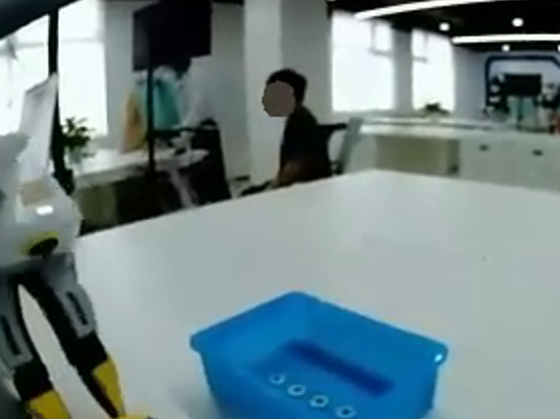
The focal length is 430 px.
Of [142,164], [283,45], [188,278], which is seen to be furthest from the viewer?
[283,45]

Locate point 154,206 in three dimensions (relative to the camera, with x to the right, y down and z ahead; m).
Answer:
(-0.786, -0.021, 2.569)

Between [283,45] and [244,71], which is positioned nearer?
[283,45]

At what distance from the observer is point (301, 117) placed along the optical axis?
2.187 meters

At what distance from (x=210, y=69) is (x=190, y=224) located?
13.575ft

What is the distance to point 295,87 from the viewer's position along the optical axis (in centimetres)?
216.8

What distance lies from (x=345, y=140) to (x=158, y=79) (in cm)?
106.1

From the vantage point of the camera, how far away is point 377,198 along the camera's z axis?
38.91 inches

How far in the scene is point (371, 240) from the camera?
0.693 m

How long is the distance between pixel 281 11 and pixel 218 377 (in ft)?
13.282

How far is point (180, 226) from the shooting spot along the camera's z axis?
0.875m

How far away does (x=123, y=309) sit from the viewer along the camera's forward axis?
0.504 m

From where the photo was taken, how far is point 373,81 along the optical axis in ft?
17.244

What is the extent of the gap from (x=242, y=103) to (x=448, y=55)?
106.23 inches

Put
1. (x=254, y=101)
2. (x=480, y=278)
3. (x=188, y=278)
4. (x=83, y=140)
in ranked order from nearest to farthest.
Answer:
(x=480, y=278) < (x=188, y=278) < (x=83, y=140) < (x=254, y=101)

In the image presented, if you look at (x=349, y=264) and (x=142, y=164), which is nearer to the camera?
(x=349, y=264)

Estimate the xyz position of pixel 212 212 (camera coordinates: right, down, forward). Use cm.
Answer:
(-15.6, 0.7, 97.3)

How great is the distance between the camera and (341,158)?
2.311 meters

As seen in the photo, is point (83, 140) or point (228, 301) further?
point (83, 140)

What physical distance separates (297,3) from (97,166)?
2.710 metres

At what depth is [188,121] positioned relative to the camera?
208.2 centimetres

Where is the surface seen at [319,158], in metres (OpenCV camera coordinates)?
(0.197, -0.262, 2.160)

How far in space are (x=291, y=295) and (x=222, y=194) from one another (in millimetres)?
2268
